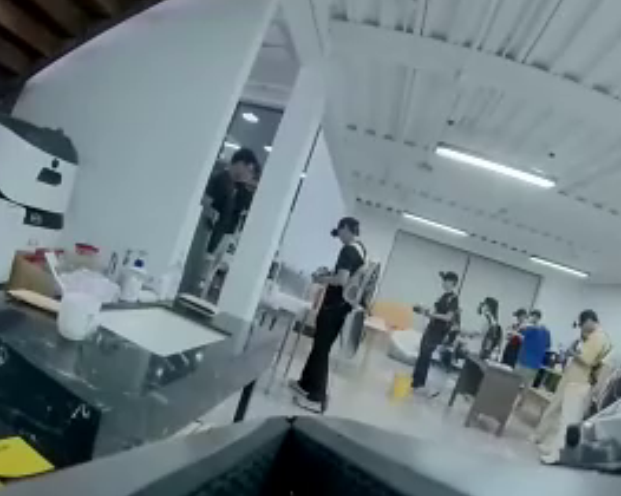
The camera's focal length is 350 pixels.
the spot at (563, 76) distance from lens (feet): 6.8
straight-line distance the spot at (279, 166) to the spot at (563, 76) (feet): 7.1
foreground pick, the cup located at (81, 315) vs the spot at (279, 166): cup located at (81, 315)
